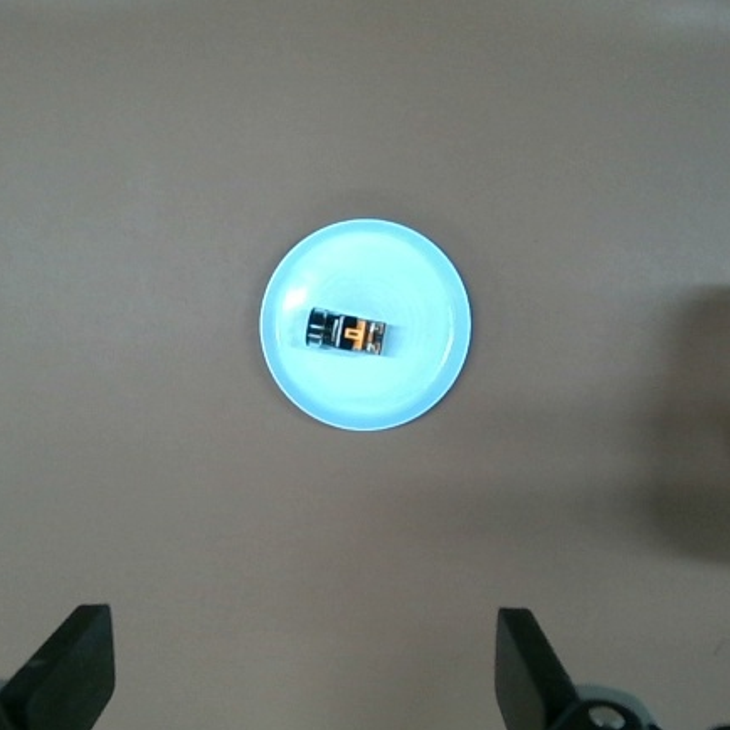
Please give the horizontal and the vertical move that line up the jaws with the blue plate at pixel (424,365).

right 8.1 centimeters / up 5.3 centimeters

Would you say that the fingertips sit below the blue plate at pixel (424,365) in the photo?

yes

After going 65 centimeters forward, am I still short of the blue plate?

no

